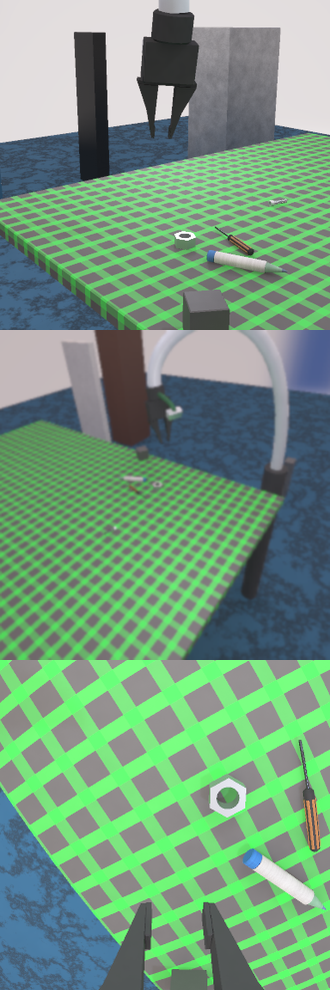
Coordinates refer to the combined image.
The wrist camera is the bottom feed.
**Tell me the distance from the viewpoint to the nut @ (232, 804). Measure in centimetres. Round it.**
31

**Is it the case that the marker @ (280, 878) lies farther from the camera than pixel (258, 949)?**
no

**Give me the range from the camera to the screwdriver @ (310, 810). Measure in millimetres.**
303

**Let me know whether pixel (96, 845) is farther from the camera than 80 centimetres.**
no

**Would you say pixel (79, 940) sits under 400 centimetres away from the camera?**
yes

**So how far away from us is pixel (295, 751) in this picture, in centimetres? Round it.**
29

